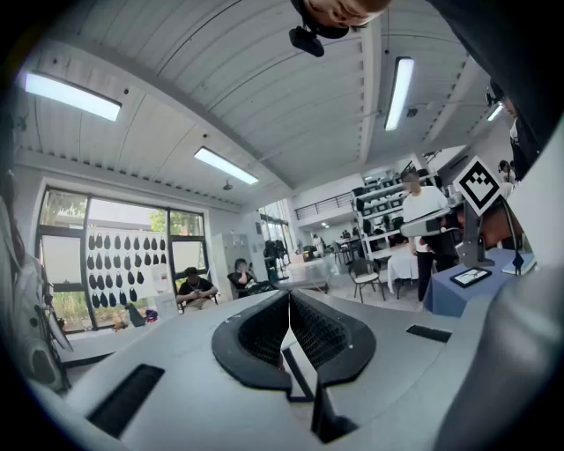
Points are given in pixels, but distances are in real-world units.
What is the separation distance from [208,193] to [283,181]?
183.3 centimetres

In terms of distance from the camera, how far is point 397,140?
85.66 inches

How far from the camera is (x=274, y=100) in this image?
1.247m

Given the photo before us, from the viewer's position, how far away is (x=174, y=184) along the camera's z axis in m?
2.158

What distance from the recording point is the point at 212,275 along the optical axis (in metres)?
2.888

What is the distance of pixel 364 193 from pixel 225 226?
353.2 centimetres

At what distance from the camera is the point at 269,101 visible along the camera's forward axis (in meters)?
1.248

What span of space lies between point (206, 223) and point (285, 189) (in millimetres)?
2293

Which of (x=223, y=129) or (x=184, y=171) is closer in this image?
(x=223, y=129)

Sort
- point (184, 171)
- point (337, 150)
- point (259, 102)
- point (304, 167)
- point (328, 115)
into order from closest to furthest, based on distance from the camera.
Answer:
point (259, 102)
point (328, 115)
point (184, 171)
point (337, 150)
point (304, 167)

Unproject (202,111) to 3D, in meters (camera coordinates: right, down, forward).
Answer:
(-0.925, -1.250, 1.055)

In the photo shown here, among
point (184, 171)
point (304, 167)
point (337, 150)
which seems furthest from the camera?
point (304, 167)

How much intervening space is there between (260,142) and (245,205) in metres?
2.500

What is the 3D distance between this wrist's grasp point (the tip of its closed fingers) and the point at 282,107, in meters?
1.979

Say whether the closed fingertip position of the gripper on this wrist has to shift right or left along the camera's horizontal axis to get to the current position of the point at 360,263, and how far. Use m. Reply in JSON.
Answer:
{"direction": "right", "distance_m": 1.360}

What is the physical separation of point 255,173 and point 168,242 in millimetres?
2374

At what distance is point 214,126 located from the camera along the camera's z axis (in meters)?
1.220

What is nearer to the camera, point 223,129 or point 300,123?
point 223,129

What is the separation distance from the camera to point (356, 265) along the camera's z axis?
7.254ft

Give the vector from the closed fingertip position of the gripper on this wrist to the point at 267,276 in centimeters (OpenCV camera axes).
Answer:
(-57.0, 153.8, 375.9)

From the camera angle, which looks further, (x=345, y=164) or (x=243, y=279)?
(x=345, y=164)

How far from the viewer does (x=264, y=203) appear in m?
3.827

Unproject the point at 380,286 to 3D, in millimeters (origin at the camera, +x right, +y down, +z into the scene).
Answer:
(1866, 1243, 2160)

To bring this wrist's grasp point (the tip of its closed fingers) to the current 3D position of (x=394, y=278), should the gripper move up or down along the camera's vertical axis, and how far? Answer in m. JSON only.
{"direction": "down", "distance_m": 0.771}

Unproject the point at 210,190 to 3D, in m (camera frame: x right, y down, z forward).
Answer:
(-1.778, -0.788, 2.822)

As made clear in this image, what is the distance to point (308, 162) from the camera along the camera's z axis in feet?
8.877

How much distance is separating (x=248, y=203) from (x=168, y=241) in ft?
8.080
